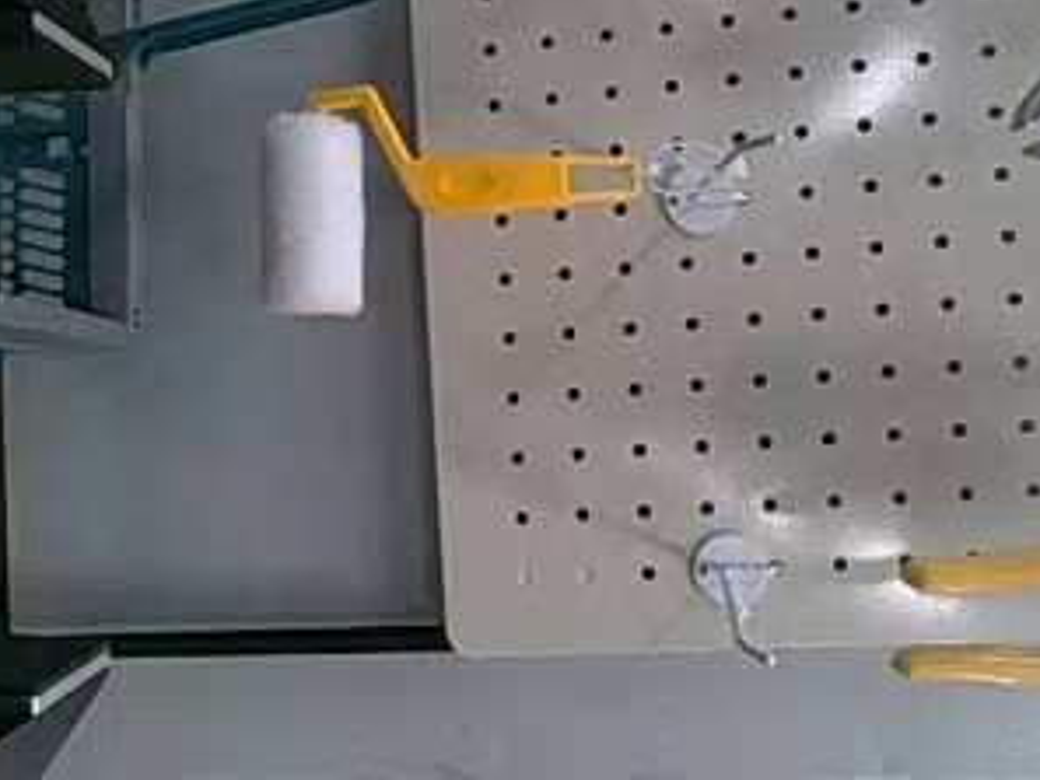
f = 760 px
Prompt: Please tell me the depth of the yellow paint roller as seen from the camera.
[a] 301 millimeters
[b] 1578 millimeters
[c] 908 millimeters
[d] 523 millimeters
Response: [a] 301 millimeters

